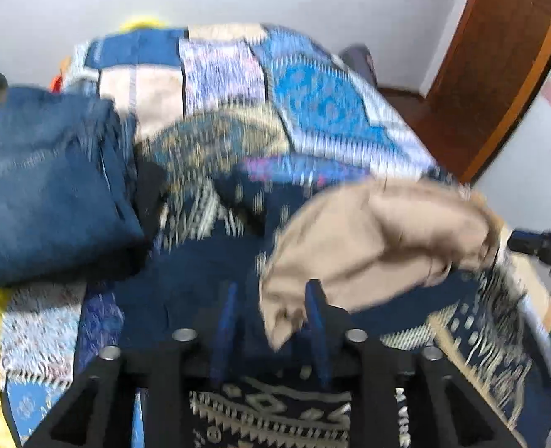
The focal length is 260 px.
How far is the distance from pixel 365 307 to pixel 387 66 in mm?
1911

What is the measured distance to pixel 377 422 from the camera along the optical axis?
43 mm

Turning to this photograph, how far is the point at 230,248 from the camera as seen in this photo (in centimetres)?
20.9

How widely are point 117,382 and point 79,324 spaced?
0.24 m

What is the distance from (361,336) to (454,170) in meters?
1.70

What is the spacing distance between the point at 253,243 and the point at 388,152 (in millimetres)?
298

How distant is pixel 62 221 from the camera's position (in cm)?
15.8

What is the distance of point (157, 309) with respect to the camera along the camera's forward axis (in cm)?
17.2

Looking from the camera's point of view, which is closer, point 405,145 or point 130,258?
point 130,258

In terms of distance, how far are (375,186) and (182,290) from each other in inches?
6.39

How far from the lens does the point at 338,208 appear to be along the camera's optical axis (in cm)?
16.7

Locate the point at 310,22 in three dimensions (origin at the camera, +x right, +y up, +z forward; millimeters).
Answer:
(201, 1125, 1088)

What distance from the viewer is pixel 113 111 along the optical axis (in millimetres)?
241

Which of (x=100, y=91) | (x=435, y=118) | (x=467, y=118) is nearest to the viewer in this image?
(x=100, y=91)

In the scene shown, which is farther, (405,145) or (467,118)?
(467,118)

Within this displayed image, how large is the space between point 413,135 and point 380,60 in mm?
1371

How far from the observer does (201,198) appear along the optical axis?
0.22 meters

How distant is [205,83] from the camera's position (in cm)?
43.8

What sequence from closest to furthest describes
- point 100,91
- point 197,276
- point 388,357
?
point 388,357 → point 197,276 → point 100,91

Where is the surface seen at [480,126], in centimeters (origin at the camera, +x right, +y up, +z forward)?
(149.7, 71.1, 130.8)

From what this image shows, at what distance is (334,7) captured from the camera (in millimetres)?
1026

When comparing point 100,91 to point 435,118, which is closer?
point 100,91

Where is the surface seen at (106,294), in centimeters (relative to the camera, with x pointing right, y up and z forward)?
(-18.7, -7.9, 23.1)
